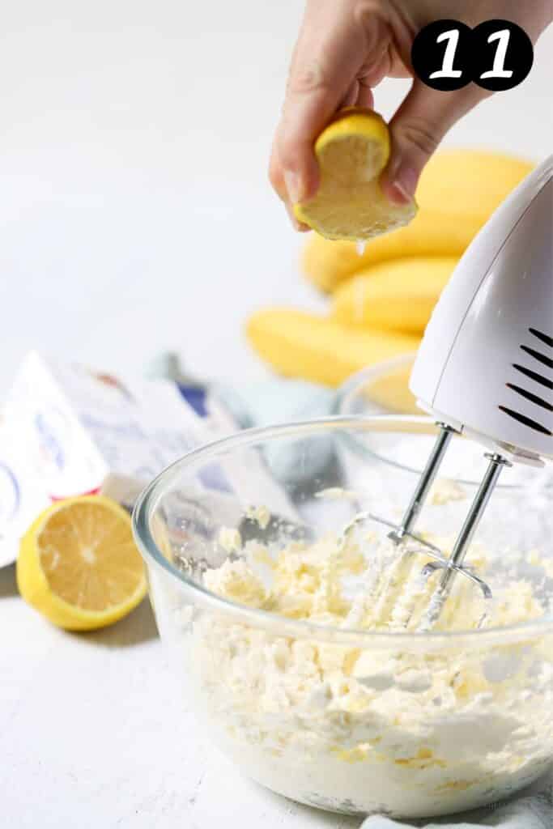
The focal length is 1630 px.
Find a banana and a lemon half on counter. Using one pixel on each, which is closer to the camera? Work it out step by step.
Banana: at (436, 219), depth ≈ 106.1 cm
Lemon half on counter: at (81, 564), depth ≈ 76.6 cm
Comparison: 76.6 < 106.1
Answer: lemon half on counter
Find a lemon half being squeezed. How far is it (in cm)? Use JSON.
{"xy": [353, 180], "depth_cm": 62.5}
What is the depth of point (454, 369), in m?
0.617
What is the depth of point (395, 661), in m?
0.617
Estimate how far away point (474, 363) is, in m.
0.614
